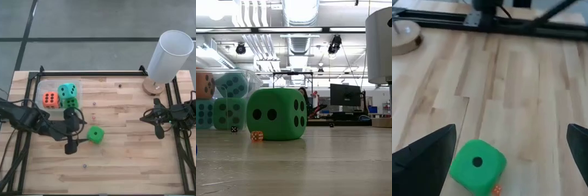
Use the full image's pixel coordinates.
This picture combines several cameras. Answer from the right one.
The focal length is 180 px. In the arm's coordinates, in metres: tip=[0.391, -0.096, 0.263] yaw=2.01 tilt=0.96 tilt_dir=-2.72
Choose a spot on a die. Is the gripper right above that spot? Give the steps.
Die: pixel (478, 166)
Going straight down, the gripper lands at: (498, 192)
Gap right in the picture: about -0.036 m
Gap up in the picture: about 0.028 m
Picture right, in the arm's axes = (cos(yaw), sin(yaw)) = (cos(2.01), sin(2.01)) = (-0.425, 0.905)
Picture up, in the arm's axes = (-sin(yaw), cos(yaw)) = (-0.905, -0.425)
Move = gap right * picture right + gap up * picture up = -0.036 * (-0.425, 0.905) + 0.028 * (-0.905, -0.425) = (-0.010, -0.044) m
Goal = tip + move = (0.391, -0.096) + (-0.010, -0.044) = (0.381, -0.140) m
Distance to move = sqrt((-0.010)^2 + (-0.044)^2) = 0.045 m
Lined up (within 0.02 m)? 0.045 >= 0.02, so no
